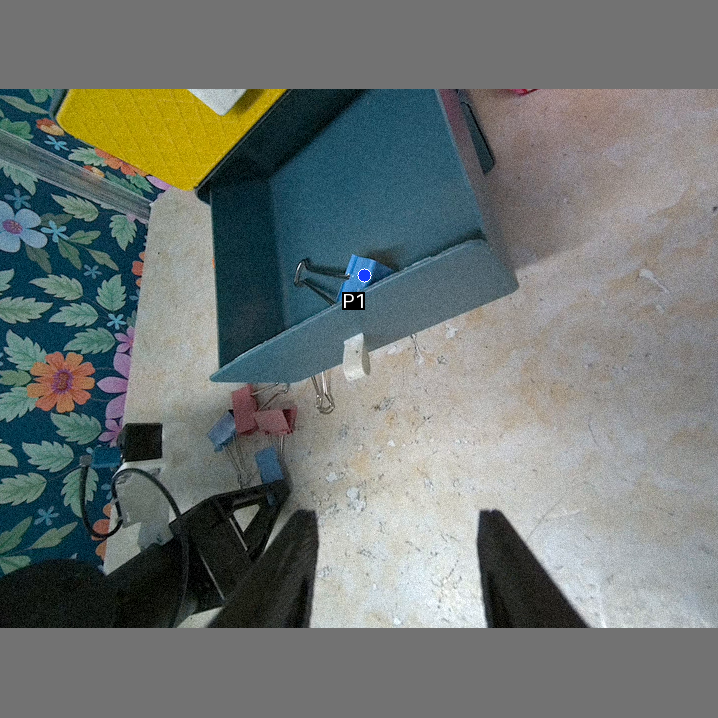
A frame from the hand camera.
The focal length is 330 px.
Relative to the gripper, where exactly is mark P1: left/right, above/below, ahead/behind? It needs 0.7 inches left, 1.2 inches up and 5.1 inches forward.
